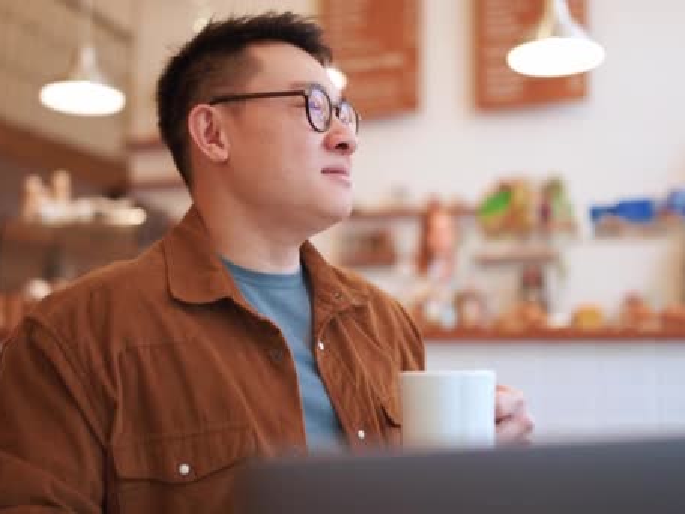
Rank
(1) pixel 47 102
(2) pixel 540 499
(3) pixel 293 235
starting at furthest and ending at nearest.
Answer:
(1) pixel 47 102 → (3) pixel 293 235 → (2) pixel 540 499

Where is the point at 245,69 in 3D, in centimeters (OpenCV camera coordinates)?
(-18, -34, 143)

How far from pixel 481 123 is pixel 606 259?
118 cm

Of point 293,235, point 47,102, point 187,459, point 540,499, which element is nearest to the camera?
point 540,499

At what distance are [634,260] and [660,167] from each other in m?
0.60

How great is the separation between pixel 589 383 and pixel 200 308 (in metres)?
1.84

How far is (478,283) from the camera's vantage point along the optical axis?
4999 mm

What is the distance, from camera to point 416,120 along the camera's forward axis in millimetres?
5243

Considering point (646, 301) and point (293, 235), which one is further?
point (646, 301)

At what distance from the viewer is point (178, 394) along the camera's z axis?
1137 millimetres

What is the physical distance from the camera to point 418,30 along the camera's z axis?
5258 mm

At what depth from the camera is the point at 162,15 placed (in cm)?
608

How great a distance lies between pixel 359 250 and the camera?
17.0ft

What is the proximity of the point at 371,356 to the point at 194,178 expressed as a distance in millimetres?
478

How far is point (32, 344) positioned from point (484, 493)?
0.85 meters

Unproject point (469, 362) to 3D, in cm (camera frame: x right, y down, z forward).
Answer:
(46, 38, 283)

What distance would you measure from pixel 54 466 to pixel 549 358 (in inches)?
79.4

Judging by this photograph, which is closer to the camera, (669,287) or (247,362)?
(247,362)

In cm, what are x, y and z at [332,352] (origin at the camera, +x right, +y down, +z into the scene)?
(-2, 16, 130)

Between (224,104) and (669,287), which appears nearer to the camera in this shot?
(224,104)

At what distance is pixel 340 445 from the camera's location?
1.19 metres

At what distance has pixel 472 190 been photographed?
200 inches

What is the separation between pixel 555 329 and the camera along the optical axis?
267 cm
